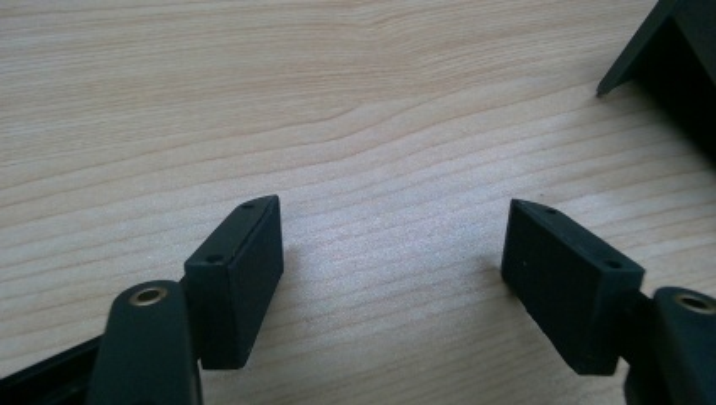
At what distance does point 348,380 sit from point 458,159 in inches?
3.20

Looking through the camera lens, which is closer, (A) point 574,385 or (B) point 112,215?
(A) point 574,385

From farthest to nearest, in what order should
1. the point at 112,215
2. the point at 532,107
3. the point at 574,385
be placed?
the point at 532,107 → the point at 112,215 → the point at 574,385

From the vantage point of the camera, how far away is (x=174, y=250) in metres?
0.114

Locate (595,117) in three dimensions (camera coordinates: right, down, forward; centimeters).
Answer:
(9.2, -3.3, 14.2)

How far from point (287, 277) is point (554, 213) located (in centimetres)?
7.4

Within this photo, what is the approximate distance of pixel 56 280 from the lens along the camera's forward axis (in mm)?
109

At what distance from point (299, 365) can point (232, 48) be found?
0.431 feet

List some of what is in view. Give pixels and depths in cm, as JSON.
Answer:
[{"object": "rack", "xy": [667, 58], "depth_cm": 15.1}]

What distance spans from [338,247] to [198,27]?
123 millimetres

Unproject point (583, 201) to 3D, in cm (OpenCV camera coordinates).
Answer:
(7.6, 0.0, 12.4)

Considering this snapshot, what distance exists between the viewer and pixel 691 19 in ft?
0.362

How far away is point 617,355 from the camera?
0.064 metres

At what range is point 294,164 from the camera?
130 millimetres

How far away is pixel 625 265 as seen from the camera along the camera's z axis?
62 mm

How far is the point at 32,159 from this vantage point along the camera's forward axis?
12.9 centimetres

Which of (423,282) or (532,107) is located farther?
(532,107)

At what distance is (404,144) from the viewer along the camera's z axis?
5.29 inches
